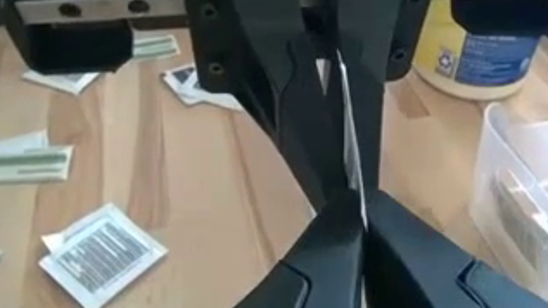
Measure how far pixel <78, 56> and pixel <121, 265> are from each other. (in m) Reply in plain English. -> The distance of pixel <78, 56> from pixel <121, 265> is about 0.184 metres.
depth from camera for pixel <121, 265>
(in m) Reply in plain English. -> The camera is separated from pixel <121, 265> by 0.347 metres.
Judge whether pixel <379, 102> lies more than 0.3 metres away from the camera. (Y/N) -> N
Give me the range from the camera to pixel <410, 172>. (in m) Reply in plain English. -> The range from the camera to pixel <410, 172> is 0.417 metres.
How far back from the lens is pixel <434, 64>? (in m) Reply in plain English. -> Along the camera's viewing axis, pixel <434, 64> is 0.479 metres out.
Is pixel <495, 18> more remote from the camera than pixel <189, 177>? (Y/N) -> N
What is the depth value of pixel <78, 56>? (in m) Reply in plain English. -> The distance between the lens and pixel <78, 56> is 0.194 metres.
